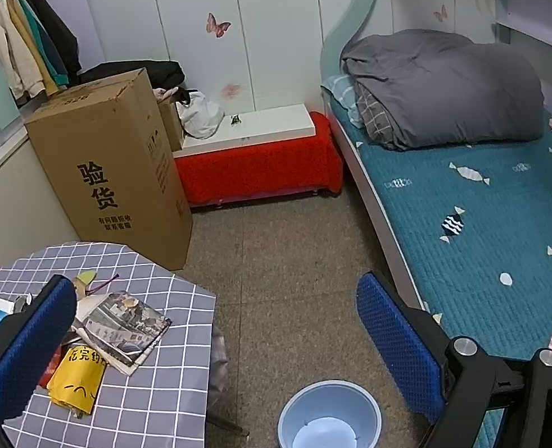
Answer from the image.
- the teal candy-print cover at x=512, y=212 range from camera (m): 0.93
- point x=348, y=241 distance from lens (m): 1.54
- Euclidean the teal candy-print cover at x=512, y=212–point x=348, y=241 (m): 0.76
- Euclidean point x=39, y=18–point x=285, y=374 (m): 1.78
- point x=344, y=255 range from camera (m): 1.49
